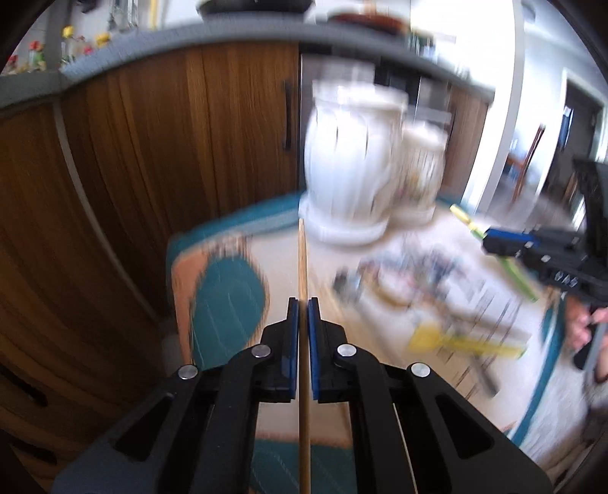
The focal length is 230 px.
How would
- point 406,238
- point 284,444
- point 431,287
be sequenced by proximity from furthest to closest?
1. point 406,238
2. point 431,287
3. point 284,444

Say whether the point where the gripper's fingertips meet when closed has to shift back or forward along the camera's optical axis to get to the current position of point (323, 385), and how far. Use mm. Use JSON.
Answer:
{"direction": "back", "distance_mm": 69}

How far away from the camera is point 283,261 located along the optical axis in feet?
0.73

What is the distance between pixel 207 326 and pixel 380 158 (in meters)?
0.19

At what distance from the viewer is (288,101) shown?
385 millimetres

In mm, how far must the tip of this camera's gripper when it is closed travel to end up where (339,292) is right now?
78

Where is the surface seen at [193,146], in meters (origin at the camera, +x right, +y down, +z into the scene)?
(-0.199, -0.190, 0.369)

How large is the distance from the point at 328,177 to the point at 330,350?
147 millimetres

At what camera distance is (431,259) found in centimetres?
23.4

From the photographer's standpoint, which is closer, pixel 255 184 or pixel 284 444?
pixel 284 444

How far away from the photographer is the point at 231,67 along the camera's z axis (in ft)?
1.00

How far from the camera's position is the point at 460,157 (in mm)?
817

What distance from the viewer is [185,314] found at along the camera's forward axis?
0.18 m

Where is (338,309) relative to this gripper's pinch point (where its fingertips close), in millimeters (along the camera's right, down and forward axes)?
(32, 15, 58)

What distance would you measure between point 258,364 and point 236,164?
43.9 cm

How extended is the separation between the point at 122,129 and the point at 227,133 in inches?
8.01

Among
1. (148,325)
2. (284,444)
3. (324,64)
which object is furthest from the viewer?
(148,325)

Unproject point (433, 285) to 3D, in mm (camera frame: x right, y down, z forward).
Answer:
(133, 36, 207)

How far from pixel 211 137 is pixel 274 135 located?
0.13 metres

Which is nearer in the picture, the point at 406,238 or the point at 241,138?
the point at 406,238

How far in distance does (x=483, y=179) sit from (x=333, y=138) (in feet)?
3.97

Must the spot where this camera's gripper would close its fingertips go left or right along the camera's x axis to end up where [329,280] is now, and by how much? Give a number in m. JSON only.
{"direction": "right", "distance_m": 0.026}

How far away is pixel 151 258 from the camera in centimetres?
45.9

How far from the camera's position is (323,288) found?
0.670ft

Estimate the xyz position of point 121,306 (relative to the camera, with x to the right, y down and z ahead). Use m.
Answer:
(-0.378, 0.119, 0.374)

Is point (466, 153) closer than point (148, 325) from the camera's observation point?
No

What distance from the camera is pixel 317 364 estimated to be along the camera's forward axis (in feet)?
0.23
